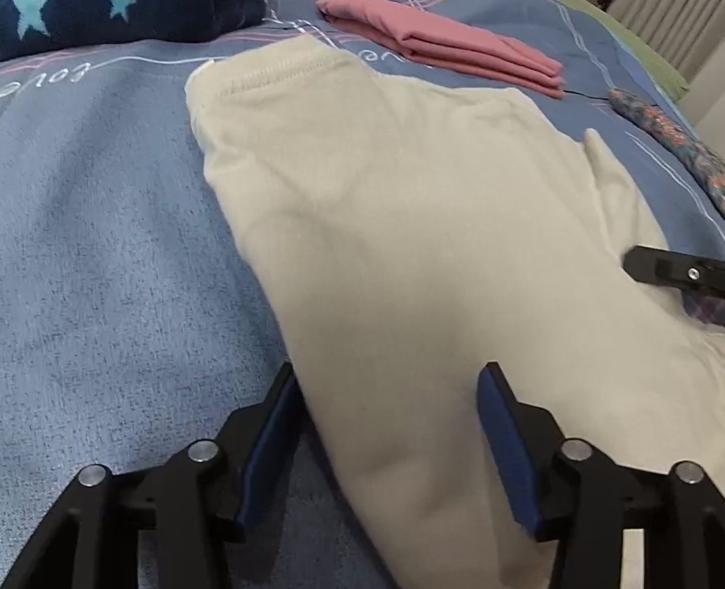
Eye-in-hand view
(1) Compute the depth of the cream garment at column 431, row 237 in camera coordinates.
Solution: 147 millimetres
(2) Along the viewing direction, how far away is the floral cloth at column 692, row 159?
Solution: 336 millimetres
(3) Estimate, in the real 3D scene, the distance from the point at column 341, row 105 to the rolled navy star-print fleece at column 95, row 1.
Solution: 210 millimetres
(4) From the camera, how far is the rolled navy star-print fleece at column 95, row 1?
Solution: 172 millimetres
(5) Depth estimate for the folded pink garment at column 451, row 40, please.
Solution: 279 millimetres
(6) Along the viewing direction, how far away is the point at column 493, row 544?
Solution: 92 millimetres
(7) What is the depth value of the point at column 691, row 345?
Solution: 153 millimetres
